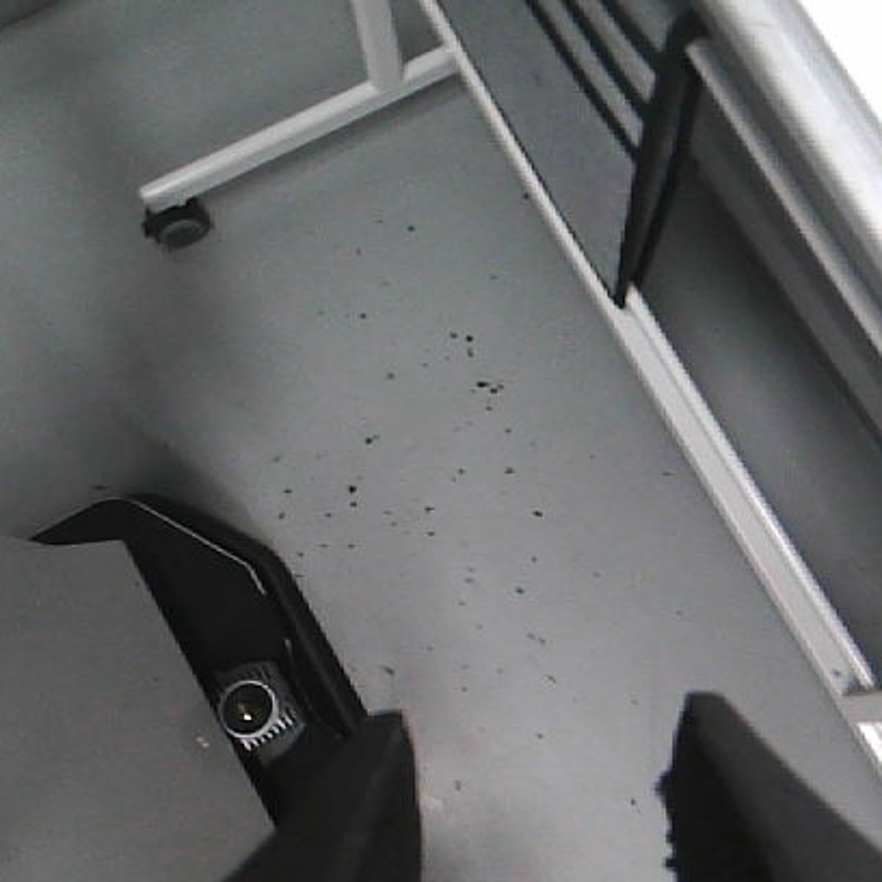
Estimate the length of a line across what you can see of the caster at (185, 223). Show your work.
True size ≈ 6.7 cm
Edge pixels: (146, 234), (209, 218)
Apparent size = √((209 - 146)² + (234 - 218)²) = 65 px
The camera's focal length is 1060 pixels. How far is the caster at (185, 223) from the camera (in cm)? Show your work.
Depth = focal length · true size / apparent size = 1060 · 6.7 / 65 = 109.3 cm
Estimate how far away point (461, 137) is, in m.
1.17
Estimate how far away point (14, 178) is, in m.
1.15
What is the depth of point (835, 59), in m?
0.31
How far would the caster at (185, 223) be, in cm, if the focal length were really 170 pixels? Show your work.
Depth = focal length · true size / apparent size = 170 · 6.7 / 65 = 17.5 cm
